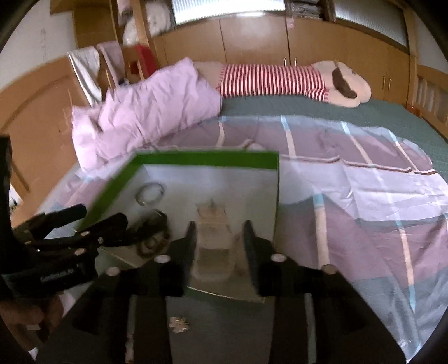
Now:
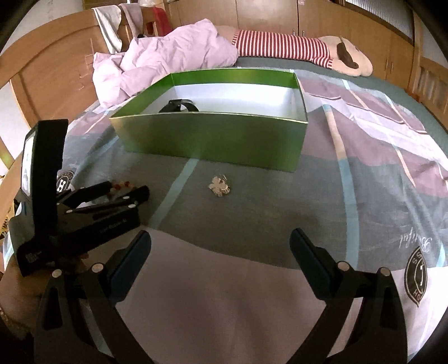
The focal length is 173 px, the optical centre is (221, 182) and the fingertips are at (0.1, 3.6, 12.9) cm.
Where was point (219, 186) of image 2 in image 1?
[177, 326]
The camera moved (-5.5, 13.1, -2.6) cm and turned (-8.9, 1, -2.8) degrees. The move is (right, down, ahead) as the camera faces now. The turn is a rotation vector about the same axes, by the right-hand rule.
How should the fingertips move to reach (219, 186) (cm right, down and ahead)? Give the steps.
Same point in image 1: (177, 326)
Lens distortion: too large to triangulate
Depth ~ 18.4 cm
Right of the camera = (x - centre x) * depth / focal length = (219 - 221) * 18.4 / 173 = -0.2 cm
Down from the camera = (y - centre y) * depth / focal length = (186 - 182) * 18.4 / 173 = 0.4 cm
Offset = (right, down, depth) - fingertips = (-0.2, 0.4, 18.4) - (0.1, 3.6, 12.9) = (-0.3, -3.2, 5.5) cm
Between the fingers? no
